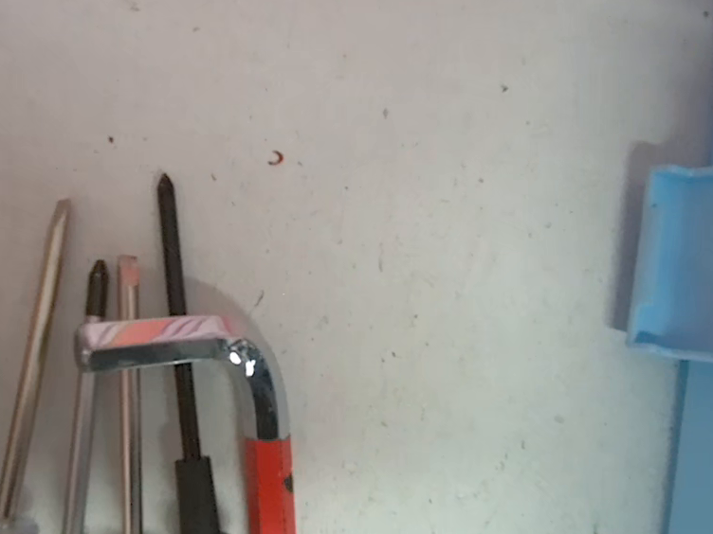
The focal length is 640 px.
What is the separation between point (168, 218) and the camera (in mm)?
153

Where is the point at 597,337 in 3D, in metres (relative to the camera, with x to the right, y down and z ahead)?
(0.066, 0.019, 0.192)

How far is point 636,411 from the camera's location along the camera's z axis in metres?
0.194

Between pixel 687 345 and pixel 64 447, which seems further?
pixel 687 345

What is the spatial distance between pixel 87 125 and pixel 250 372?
0.233 ft

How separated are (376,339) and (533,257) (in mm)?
50

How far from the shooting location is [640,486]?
0.632ft

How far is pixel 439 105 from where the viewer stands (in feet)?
0.595

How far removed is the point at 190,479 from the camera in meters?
0.147

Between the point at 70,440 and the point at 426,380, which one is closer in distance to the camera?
the point at 70,440

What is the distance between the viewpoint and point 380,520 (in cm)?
17.0

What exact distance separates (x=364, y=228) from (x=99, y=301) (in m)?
0.071

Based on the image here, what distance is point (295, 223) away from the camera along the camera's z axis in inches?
6.57

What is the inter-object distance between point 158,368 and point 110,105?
2.51 inches

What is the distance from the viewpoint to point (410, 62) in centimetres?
18.0

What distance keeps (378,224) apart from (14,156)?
3.74 inches

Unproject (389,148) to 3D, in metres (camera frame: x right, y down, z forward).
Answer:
(0.008, -0.030, 0.176)

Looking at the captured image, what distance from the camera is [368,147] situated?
0.174 meters

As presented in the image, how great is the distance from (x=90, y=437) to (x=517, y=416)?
11.3cm

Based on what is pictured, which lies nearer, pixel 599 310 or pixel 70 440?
pixel 70 440

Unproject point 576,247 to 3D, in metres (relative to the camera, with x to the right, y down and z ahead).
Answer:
(0.060, -0.005, 0.191)

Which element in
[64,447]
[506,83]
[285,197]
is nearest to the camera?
[64,447]

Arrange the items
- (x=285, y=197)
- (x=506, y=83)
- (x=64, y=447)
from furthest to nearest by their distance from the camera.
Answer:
(x=506, y=83)
(x=285, y=197)
(x=64, y=447)
